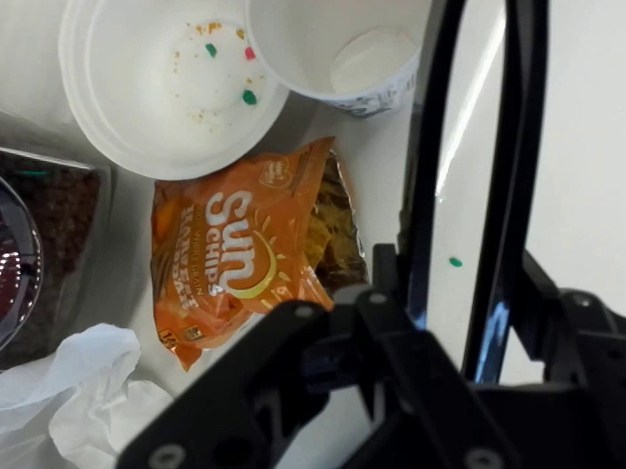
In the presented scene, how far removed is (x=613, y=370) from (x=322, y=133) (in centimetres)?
27.4

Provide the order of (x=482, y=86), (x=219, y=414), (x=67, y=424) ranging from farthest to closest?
1. (x=67, y=424)
2. (x=482, y=86)
3. (x=219, y=414)

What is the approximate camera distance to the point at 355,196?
1.094 ft

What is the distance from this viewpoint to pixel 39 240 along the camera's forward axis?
0.264m

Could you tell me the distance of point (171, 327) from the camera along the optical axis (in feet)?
1.040

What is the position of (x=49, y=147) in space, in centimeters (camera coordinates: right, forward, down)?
(-15.7, 31.0, -5.2)

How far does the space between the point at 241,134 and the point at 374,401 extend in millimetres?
264

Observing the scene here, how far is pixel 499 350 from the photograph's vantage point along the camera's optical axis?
0.146 m

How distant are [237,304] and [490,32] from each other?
0.759ft

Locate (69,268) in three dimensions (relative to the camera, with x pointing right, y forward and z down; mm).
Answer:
(-146, 310, 21)

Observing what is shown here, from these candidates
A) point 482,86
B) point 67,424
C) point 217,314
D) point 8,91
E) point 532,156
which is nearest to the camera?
point 532,156

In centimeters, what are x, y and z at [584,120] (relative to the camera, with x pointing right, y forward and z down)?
(16.9, 29.0, -7.1)

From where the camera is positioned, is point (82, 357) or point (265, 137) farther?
point (265, 137)

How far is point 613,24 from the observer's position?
0.933 ft

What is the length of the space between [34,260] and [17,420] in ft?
0.351

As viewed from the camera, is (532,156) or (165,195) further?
(165,195)

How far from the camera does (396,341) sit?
9.9 cm

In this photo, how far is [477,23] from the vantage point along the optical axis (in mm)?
306

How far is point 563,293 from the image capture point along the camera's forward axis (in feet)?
0.412

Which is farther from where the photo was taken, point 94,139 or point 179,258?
point 94,139

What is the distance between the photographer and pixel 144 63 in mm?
360

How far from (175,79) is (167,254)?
0.439ft

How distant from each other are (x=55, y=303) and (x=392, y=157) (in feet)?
0.745
